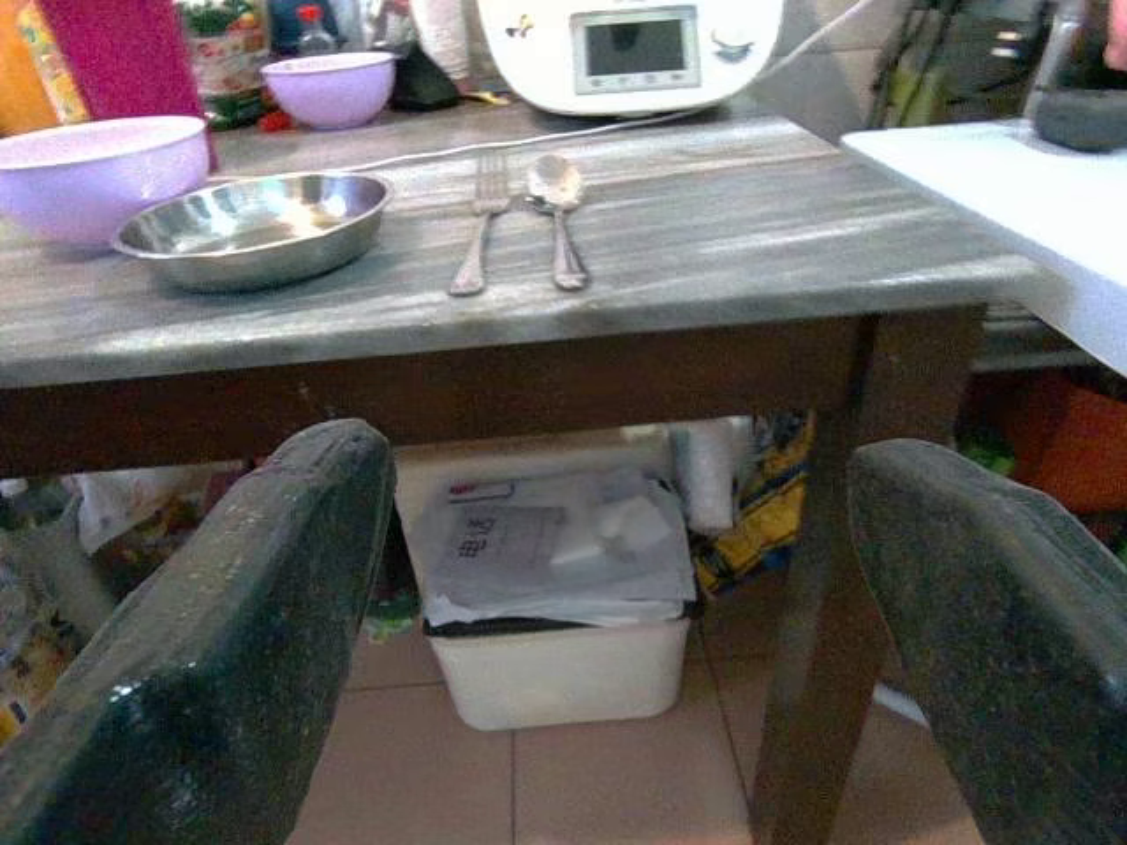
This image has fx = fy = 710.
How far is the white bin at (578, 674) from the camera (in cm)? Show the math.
Physical span: about 30.8 cm
Opposite edges: (446, 685), (683, 667)
Span in pixels = sqrt((683 - 446)^2 + (685 - 667)^2) = 238 px
Depth = focal length * physical span / span in pixels = 710 * 30.8 / 238 = 91.9 cm
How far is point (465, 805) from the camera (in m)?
0.87
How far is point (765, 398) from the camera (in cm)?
40.5
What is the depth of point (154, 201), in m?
0.46
